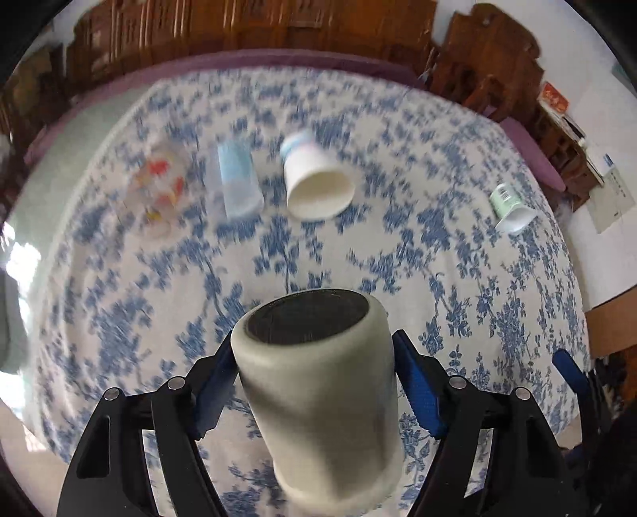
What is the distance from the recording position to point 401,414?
0.192 metres

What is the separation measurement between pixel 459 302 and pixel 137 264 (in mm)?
362

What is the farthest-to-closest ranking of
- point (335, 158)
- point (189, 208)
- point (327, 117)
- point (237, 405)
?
1. point (327, 117)
2. point (335, 158)
3. point (189, 208)
4. point (237, 405)

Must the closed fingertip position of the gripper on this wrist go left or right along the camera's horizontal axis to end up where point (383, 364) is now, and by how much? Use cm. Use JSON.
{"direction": "right", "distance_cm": 2.4}

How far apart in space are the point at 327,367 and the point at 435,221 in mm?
275

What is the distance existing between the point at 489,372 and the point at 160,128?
23.78 inches

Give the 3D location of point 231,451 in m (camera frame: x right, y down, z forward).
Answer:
(-0.076, 0.159, 0.161)

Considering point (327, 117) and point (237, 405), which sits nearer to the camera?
point (237, 405)

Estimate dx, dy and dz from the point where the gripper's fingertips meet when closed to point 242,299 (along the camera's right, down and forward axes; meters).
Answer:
(-0.070, -0.008, 0.088)

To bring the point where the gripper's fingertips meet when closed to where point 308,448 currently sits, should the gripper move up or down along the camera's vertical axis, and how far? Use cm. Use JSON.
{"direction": "down", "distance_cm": 3.3}

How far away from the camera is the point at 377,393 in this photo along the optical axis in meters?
0.081

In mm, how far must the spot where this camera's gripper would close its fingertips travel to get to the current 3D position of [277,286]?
106

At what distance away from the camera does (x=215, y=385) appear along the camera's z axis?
77mm

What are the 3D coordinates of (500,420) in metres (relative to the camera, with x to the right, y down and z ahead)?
(0.059, 0.049, 0.052)

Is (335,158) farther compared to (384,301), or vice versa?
(335,158)

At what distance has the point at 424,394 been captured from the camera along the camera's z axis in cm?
7.0

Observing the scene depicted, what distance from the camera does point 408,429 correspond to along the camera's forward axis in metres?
0.186

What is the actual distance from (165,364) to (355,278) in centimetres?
20.3

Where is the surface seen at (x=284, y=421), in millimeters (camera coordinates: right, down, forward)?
(-12, 56, 78)

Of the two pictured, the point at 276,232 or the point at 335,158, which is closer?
the point at 276,232

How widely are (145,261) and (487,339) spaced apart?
1.306 ft

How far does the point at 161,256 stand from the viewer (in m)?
0.223

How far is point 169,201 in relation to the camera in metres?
0.209

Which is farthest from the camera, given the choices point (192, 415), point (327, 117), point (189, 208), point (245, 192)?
point (327, 117)

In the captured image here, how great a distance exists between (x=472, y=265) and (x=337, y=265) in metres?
0.180

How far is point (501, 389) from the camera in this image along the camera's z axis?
0.207 meters

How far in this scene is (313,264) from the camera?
0.241 metres
